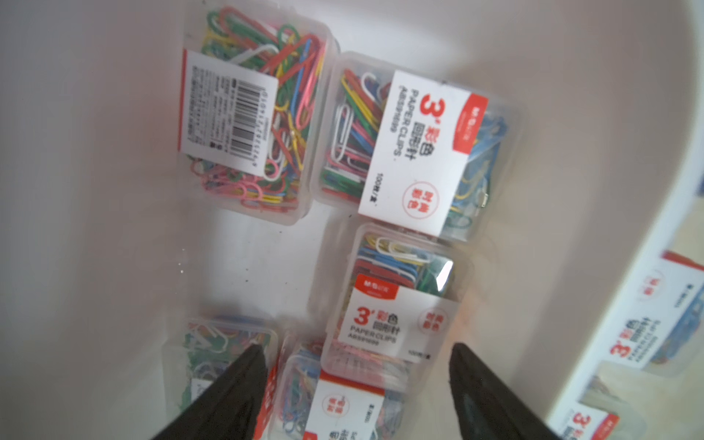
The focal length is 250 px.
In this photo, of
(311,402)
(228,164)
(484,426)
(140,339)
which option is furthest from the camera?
(140,339)

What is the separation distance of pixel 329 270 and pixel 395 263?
0.138 ft

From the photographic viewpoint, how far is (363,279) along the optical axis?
10.2 centimetres

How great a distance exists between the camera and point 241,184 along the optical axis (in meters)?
0.100

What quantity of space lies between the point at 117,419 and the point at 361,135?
233 mm

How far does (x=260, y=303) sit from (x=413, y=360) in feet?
0.273

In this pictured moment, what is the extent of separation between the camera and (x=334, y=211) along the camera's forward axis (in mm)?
122

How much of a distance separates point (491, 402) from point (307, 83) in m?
0.110

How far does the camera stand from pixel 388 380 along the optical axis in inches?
4.60

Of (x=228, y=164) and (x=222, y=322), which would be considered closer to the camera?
(x=228, y=164)

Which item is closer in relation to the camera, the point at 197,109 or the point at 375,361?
the point at 197,109

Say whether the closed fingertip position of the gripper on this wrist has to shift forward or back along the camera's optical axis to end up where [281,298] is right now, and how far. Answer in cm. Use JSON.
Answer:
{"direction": "forward", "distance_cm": 3.9}

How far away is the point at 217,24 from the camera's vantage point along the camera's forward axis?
0.277 feet

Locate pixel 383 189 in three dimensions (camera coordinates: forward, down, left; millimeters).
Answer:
(89, -10, -10)

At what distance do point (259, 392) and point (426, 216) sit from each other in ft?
0.287

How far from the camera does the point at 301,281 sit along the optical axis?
5.15 inches

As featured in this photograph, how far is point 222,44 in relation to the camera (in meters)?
0.085

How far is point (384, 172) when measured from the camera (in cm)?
8.8

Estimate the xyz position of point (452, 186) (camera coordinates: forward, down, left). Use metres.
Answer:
(0.089, -0.011, -0.035)

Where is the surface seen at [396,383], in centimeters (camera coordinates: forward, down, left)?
(11.7, 7.4, -1.9)

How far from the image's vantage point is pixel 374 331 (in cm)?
10.8

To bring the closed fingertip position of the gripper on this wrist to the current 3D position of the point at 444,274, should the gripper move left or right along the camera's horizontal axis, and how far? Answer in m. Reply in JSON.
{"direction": "right", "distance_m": 0.037}

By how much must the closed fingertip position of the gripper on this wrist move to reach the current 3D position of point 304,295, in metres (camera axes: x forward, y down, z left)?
(0.038, -0.011, 0.028)

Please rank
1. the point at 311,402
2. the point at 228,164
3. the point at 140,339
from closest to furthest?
the point at 228,164
the point at 311,402
the point at 140,339

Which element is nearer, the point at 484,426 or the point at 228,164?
the point at 484,426

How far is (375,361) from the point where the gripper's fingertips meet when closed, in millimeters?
24

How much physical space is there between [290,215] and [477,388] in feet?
0.292
